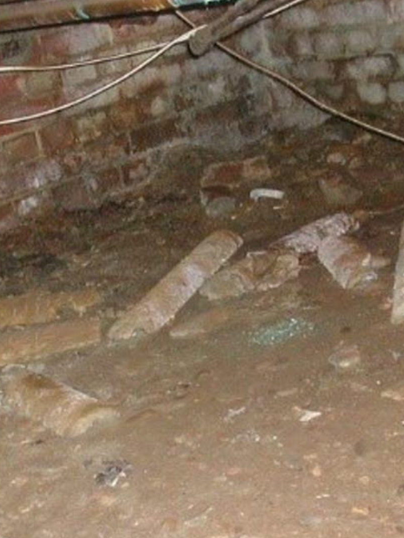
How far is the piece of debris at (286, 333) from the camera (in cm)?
301.2
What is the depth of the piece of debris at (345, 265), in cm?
334.4
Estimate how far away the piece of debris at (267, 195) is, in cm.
425.8
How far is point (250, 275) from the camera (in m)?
3.404
